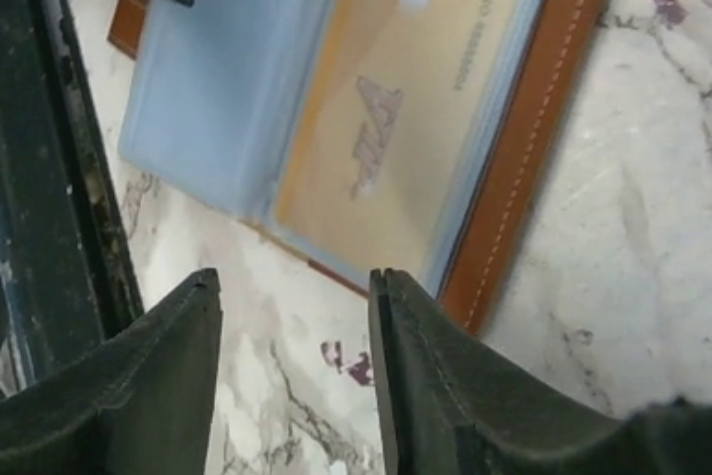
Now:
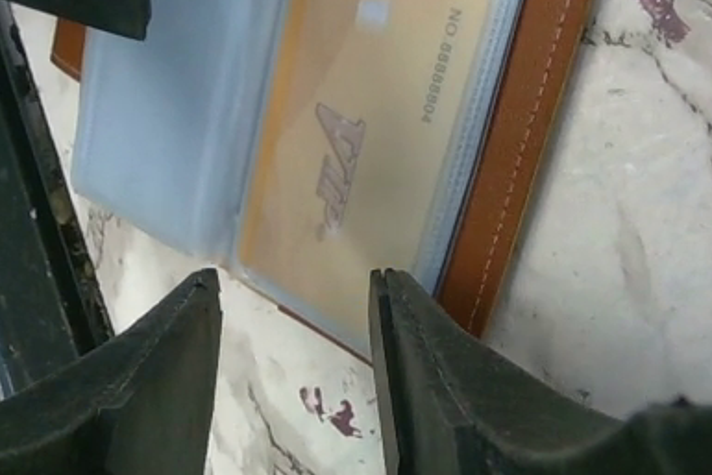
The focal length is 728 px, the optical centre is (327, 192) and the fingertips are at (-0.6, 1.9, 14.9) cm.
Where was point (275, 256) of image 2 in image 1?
[309, 214]
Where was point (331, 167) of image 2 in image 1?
[368, 132]
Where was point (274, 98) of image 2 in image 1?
[318, 74]
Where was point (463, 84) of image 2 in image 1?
[492, 57]
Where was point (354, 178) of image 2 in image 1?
[388, 141]
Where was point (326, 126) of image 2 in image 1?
[365, 96]
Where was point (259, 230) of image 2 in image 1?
[297, 190]
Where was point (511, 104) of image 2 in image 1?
[533, 74]
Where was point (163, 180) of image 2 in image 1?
[208, 147]
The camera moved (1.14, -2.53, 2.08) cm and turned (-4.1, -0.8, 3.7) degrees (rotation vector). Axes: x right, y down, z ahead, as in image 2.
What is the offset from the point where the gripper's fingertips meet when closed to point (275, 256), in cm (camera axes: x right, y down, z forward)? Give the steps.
Same point in image 1: (309, 214)
Lens distortion: small
With the camera's turn undone = (309, 214) rotated by (4.1, 0.8, -3.7) degrees = (319, 163)
Parallax in y = 163 - 256 = -93 px
Pixels from centre = 163 - 192 = -29 px
Depth = (focal length * move down - pixels from centre * move ahead) / parallax = (728 * (-2.53) - (-29) * 2.08) / (-93) = (-1841.84 - (-60.32)) / (-93) = -1781.52 / (-93) = 19.2 cm
Right of the camera = (x - centre x) * depth / focal length = (275 - 327) * 19.2 / 728 = -1.4 cm
Down from the camera = (y - centre y) * depth / focal length = (256 - 192) * 19.2 / 728 = 1.7 cm
Offset = (right, down, depth) - fingertips = (-1.4, 1.7, 19.2) - (-0.6, 1.9, 14.9) = (-0.8, -0.2, 4.3) cm
Would the fingertips close on that exact spot? no
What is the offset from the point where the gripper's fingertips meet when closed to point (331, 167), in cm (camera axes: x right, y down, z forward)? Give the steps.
Same point in image 1: (368, 132)
Lens distortion: small
With the camera's turn undone = (368, 132) rotated by (4.1, 0.8, -3.7) degrees = (373, 76)
Parallax in y = 76 - 167 = -91 px
Pixels from centre = 76 - 192 = -116 px
Depth = (focal length * move down - pixels from centre * move ahead) / parallax = (728 * (-2.53) - (-116) * 2.08) / (-91) = (-1841.84 - (-241.28)) / (-91) = -1600.56 / (-91) = 17.6 cm
Right of the camera = (x - centre x) * depth / focal length = (331 - 327) * 17.6 / 728 = 0.1 cm
Down from the camera = (y - centre y) * depth / focal length = (167 - 192) * 17.6 / 728 = -0.6 cm
Offset = (right, down, depth) - fingertips = (0.1, -0.6, 17.6) - (-0.6, 1.9, 14.9) = (0.7, -2.5, 2.7) cm
Would the fingertips close on that exact spot? no
